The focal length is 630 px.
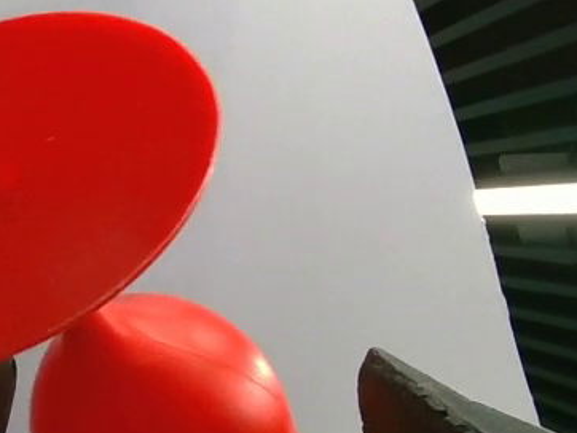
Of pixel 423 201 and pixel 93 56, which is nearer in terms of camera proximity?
pixel 93 56

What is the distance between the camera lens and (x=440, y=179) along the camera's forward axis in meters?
0.76

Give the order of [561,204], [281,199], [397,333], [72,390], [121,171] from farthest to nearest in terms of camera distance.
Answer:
1. [561,204]
2. [397,333]
3. [281,199]
4. [72,390]
5. [121,171]

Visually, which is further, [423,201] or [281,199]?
[423,201]

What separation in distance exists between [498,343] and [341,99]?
14.05 inches

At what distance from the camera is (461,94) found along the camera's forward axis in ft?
9.15

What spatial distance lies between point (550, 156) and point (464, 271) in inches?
74.09

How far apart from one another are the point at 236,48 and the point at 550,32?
6.170 ft

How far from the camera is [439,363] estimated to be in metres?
0.77

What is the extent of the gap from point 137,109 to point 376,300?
2.187ft

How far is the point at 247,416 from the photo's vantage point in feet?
0.51

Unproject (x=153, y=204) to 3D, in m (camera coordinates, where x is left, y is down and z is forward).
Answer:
(0.018, -0.002, 0.081)

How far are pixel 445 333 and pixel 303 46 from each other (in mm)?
372

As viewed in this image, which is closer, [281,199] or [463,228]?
[281,199]

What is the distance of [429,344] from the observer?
30.22 inches

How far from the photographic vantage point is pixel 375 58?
2.412 ft

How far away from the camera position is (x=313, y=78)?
2.340 ft

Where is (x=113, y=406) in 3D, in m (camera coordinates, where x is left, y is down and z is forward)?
(0.041, 0.045, 0.140)

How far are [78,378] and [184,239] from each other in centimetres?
52.4

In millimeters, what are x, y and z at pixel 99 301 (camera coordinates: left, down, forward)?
(22, 10, 72)

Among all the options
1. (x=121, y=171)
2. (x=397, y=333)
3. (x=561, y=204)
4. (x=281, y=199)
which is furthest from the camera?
(x=561, y=204)

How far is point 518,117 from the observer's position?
8.409ft

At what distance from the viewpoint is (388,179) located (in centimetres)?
74.0
